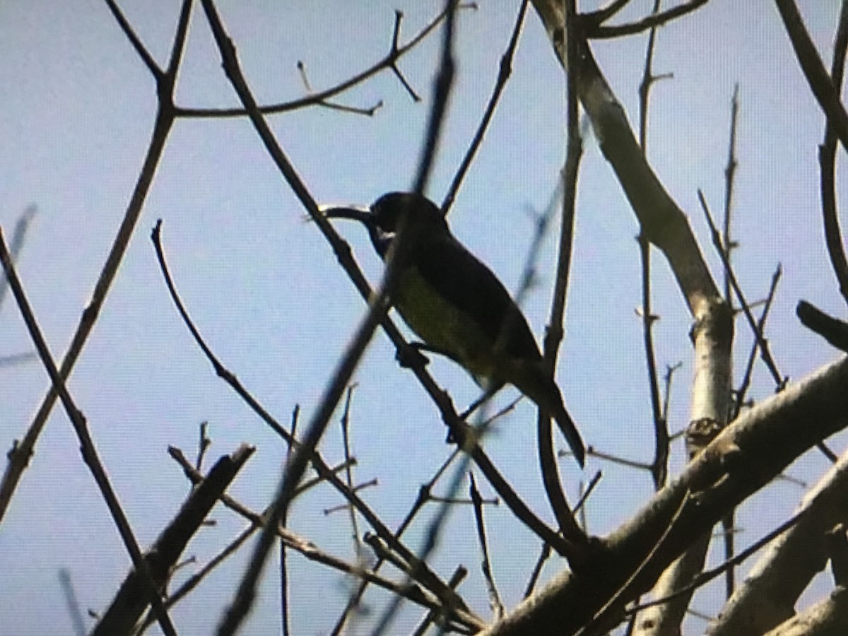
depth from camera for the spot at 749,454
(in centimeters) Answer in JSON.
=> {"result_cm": 35.4}
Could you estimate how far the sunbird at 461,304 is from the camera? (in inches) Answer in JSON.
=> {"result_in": 22.1}
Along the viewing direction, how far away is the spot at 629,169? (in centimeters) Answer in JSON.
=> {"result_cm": 44.0}
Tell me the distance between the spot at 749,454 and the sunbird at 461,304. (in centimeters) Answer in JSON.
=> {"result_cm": 21.6}
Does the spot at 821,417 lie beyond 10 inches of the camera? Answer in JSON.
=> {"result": true}
